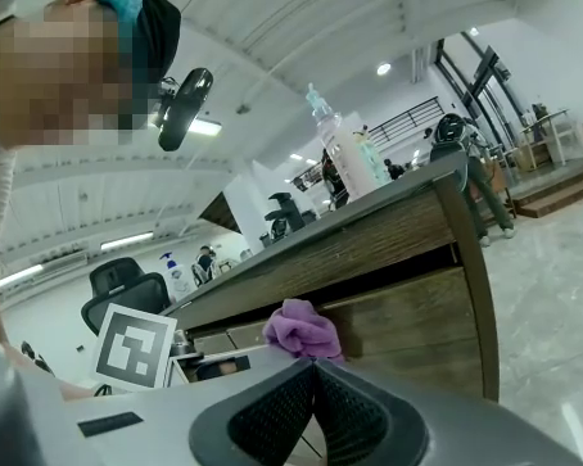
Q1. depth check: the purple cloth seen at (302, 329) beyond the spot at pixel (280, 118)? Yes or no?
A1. no

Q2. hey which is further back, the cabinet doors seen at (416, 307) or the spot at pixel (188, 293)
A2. the spot at pixel (188, 293)

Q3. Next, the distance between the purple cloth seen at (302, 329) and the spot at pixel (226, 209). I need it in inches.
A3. roughly 180.8 in

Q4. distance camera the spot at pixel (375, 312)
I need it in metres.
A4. roughly 0.177 m

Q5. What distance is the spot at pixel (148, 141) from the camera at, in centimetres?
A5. roughly 225.8 cm

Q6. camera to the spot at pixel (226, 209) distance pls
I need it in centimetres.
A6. roughly 447.5 cm

